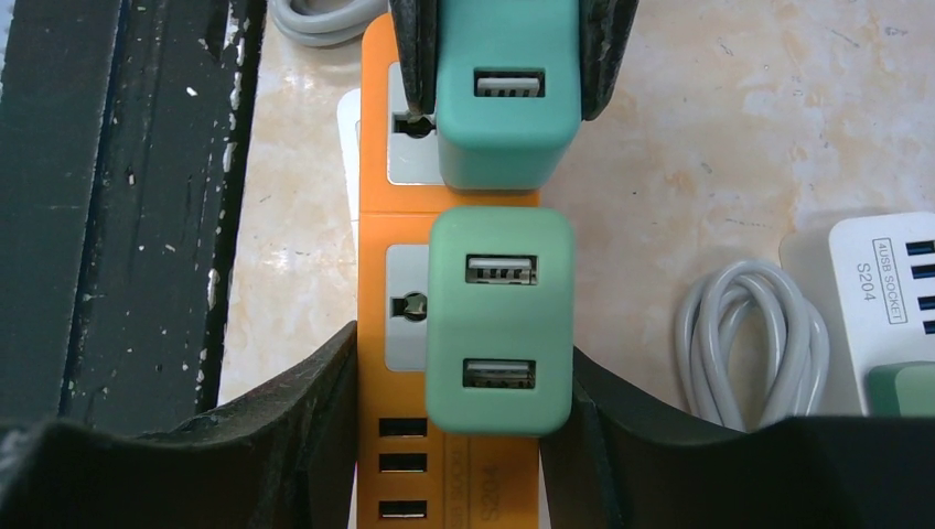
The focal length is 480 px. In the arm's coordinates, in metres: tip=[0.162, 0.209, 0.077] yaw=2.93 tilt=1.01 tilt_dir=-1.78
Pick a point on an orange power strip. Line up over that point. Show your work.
Orange power strip: at (472, 489)
Spot straight below the gripper: (455, 333)
Gap right in the image ≈ 0.005 m
Gap up in the image ≈ -0.040 m
Image right, in the arm's axes = (cos(yaw), sin(yaw)) = (cos(2.93), sin(2.93)) = (-0.978, 0.210)
Image up, in the arm's axes = (-sin(yaw), cos(yaw)) = (-0.210, -0.978)
Move = gap right × image right + gap up × image up = 0.005 × (-0.978, 0.210) + (-0.040) × (-0.210, -0.978) = (0.004, 0.040) m
New position = tip + move = (0.162, 0.209) + (0.004, 0.040) = (0.166, 0.249) m
Length of the move = √(0.004² + 0.040²) = 0.040 m
Lined up already (within 0.02 m)? 0.040 ≥ 0.02, so no
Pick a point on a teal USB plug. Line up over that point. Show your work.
Teal USB plug: at (501, 248)
Spot straight below the gripper: (455, 333)
Gap right in the image ≈ 0.009 m
Gap up in the image ≈ 0.013 m
Image right, in the arm's axes = (cos(yaw), sin(yaw)) = (cos(2.93), sin(2.93)) = (-0.978, 0.210)
Image up, in the arm's axes = (-sin(yaw), cos(yaw)) = (-0.210, -0.978)
Move = gap right × image right + gap up × image up = 0.009 × (-0.978, 0.210) + 0.013 × (-0.210, -0.978) = (-0.012, -0.011) m
New position = tip + move = (0.162, 0.209) + (-0.012, -0.011) = (0.150, 0.198) m
Length of the move = √((-0.012)² + (-0.011)²) = 0.016 m
Lined up already (within 0.02 m)? 0.016 < 0.02, so yes
